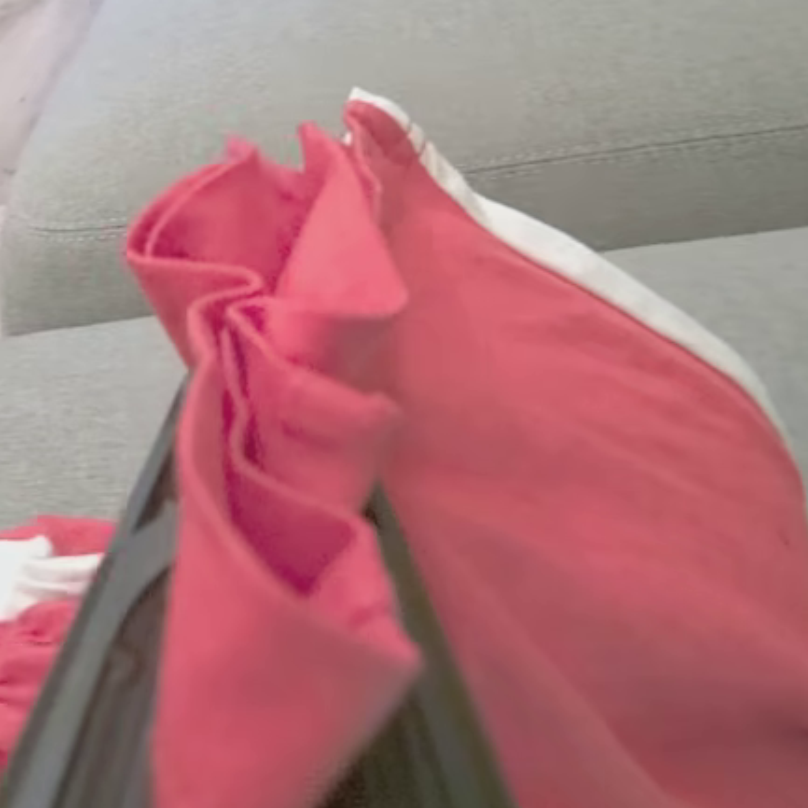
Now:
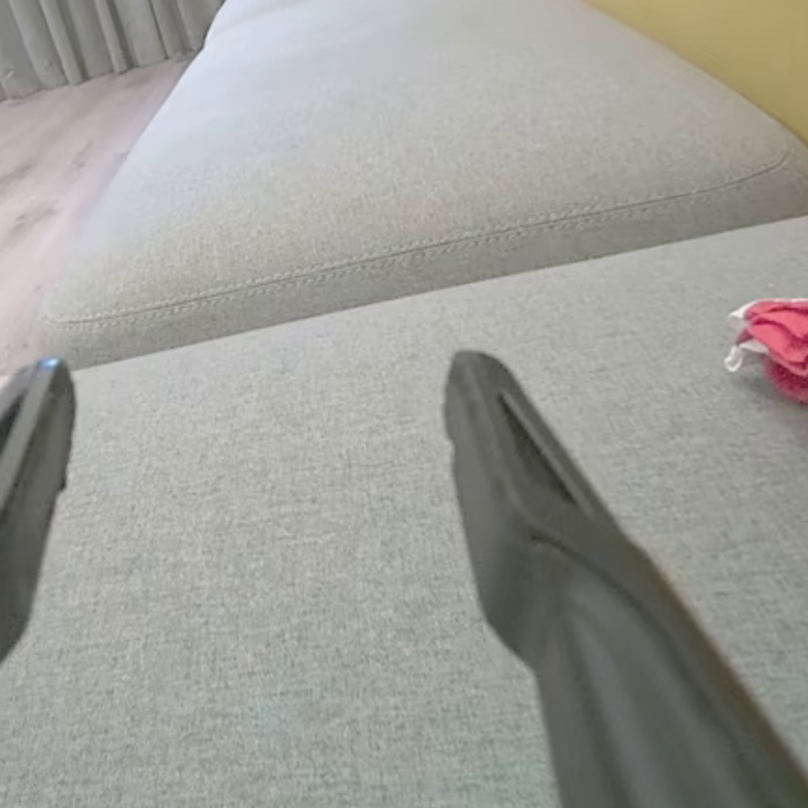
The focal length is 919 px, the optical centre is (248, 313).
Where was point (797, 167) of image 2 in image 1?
out of view
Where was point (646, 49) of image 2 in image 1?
out of view
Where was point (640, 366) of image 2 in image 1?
out of view
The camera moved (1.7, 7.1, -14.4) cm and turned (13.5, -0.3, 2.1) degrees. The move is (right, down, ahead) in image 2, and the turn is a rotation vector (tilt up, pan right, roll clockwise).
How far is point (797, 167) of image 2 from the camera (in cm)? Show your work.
In image 1: out of view, so can't triangulate
Depth ~ 57.3 cm
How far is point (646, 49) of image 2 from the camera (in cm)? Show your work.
In image 1: out of view, so can't triangulate
Depth ~ 78.2 cm
